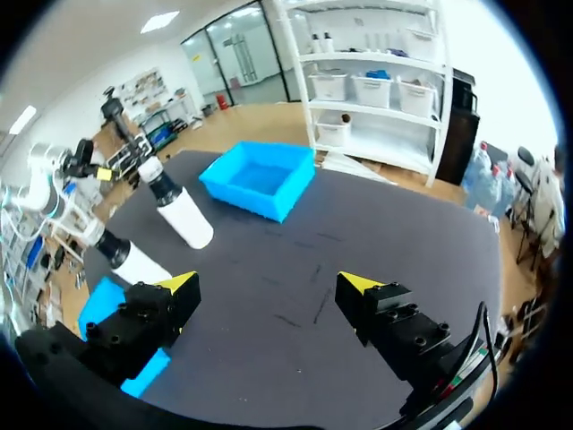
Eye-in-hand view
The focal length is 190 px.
Range to the spot at (165, 139)?
A) 334.3 centimetres
B) 210.6 centimetres
A
The spot at (313, 207) is it farther from camera than the spot at (212, 290)?
A) Yes
B) No
A
Would the spot at (344, 67) be farther from the viewpoint than the spot at (245, 338)?
A) Yes
B) No
A
Find out if the spot at (182, 158) is farther than 44 centimetres from the camera
A) Yes
B) No
A
Depth reading at the spot at (265, 176)?
A) 47.6 centimetres
B) 33.1 centimetres
A
What's the length of the vector from the spot at (212, 290) to the spot at (245, 338)?
A) 16.4 centimetres
B) 10.5 centimetres
B
